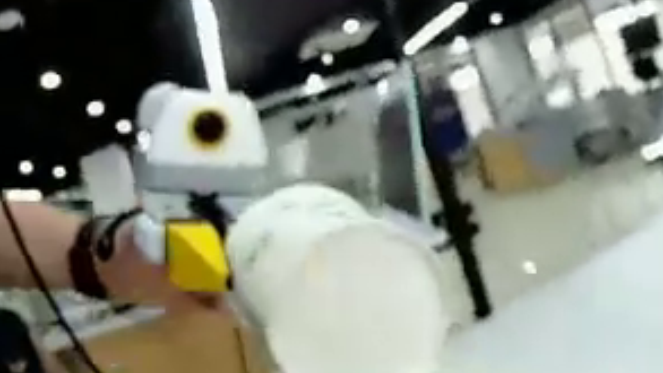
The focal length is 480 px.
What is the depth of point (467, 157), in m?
5.505
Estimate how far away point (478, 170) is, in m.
5.369
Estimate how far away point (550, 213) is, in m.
4.065
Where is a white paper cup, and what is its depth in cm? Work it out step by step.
Position in the image: (338, 285)
Endpoints: (265, 336), (424, 246)
Size in the image = √((424 - 265)² + (336 - 246)²) = 183 px
Real size ≈ 5.1 cm
Depth = focal length · real size / size in the image = 480 · 5.1 / 183 = 13.4 cm
